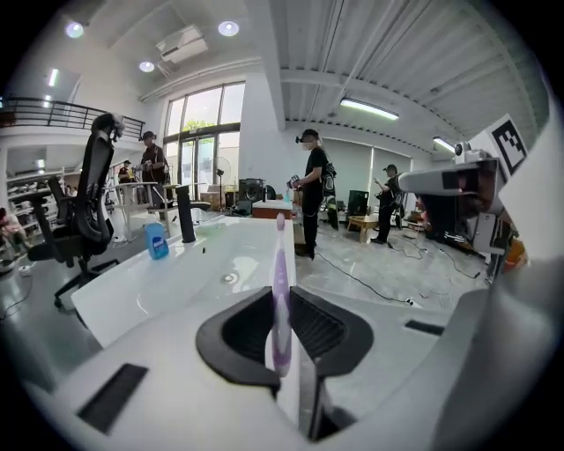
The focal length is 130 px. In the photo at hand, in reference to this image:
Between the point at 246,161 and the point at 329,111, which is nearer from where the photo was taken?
the point at 329,111

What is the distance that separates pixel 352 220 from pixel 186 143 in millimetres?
5937

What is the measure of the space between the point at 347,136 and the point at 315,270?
3.97 meters

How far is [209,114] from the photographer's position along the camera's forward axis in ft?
11.64

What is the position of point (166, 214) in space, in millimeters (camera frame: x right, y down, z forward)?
(-1499, -111, 1445)

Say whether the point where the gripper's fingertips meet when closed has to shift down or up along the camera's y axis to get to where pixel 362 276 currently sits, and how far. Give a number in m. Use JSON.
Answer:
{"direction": "down", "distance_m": 0.626}

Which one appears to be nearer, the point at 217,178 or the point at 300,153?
the point at 300,153

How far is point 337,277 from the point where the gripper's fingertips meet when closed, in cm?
165.1

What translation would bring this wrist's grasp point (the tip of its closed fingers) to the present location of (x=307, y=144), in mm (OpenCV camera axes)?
(334, -1018, 1373)

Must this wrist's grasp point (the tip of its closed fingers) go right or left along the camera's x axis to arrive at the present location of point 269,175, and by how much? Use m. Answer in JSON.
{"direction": "left", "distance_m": 0.325}

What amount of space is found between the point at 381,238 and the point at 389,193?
3.208 ft

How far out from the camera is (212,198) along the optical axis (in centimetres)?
350.3

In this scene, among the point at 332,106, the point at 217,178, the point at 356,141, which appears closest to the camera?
the point at 332,106

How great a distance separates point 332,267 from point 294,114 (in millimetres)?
3637

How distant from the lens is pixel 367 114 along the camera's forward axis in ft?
7.56

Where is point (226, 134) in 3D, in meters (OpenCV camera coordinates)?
(-1.808, -2.962, 3.771)

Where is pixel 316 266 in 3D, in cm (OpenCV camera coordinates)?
(49.0, 58.8, 170.0)

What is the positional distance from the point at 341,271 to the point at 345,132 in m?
3.93

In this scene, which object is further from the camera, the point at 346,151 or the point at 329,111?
the point at 346,151

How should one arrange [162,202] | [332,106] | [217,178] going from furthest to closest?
1. [217,178]
2. [332,106]
3. [162,202]

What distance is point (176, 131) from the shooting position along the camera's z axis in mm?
3693

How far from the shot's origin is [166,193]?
1421mm

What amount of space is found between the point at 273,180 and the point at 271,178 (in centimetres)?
7.2

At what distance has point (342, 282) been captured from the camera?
1.39 meters

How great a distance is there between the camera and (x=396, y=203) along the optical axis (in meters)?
2.12

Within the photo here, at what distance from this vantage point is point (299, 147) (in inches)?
136.04

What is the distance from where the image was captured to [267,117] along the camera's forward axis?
3.27 meters
